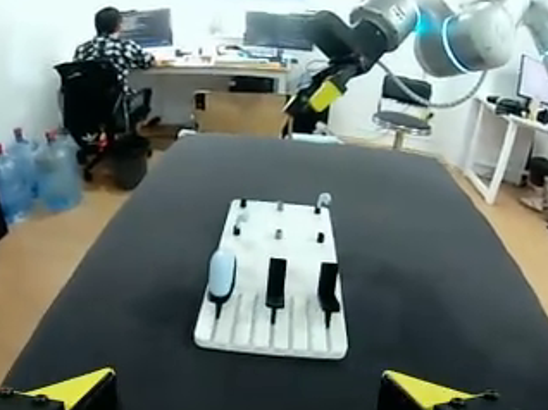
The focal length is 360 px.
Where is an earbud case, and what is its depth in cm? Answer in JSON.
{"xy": [221, 274], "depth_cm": 37.9}
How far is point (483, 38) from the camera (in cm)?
38.3
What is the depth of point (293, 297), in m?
0.415
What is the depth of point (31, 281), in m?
1.485
